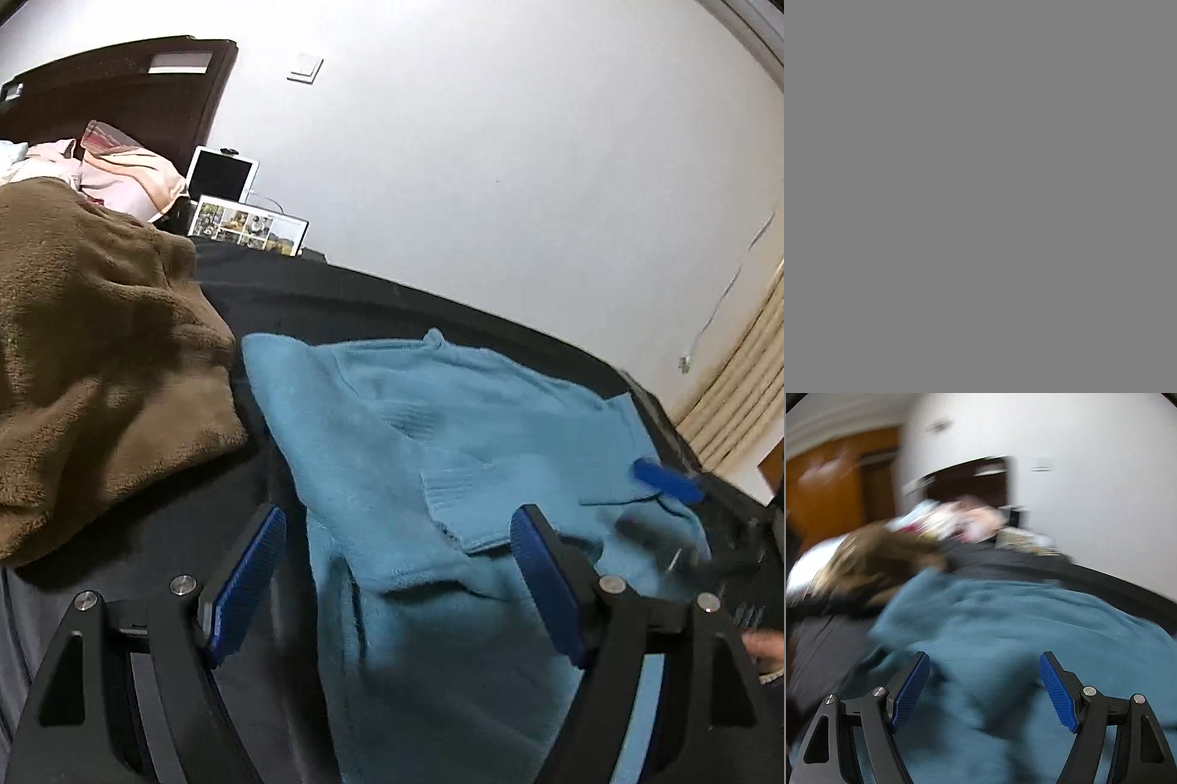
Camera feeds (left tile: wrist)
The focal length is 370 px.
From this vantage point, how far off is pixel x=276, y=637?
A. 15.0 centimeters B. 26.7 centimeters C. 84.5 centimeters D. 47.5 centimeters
A
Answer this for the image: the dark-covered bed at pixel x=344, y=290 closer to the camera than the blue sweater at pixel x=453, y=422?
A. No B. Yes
A
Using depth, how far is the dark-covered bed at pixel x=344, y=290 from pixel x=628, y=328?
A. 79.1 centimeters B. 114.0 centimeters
B
